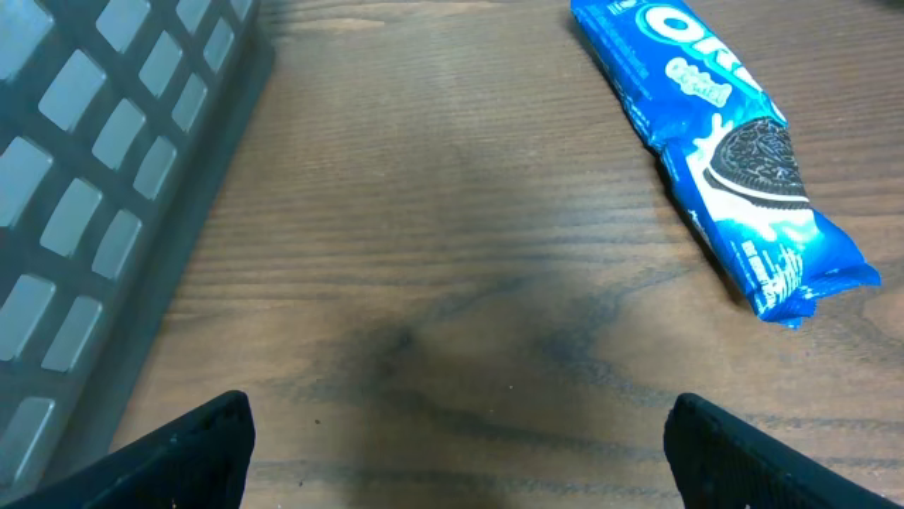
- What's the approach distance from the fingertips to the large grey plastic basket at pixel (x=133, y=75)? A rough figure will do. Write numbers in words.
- one hundred ten millimetres
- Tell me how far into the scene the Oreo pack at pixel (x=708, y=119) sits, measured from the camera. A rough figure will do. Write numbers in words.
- one hundred ninety-five millimetres
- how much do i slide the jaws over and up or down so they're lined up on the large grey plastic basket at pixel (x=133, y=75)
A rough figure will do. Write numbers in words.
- one hundred nineteen millimetres to the left and fifty-eight millimetres up
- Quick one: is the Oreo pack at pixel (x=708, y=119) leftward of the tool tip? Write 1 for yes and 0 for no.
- 0
